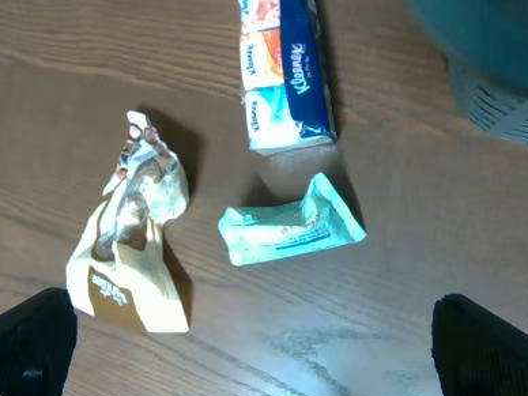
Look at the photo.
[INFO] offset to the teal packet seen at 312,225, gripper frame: 4.9 centimeters to the right / 14.2 centimeters down / 23.8 centimeters forward
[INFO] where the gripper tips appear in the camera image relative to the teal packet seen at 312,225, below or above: below
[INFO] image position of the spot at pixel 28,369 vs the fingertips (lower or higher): lower
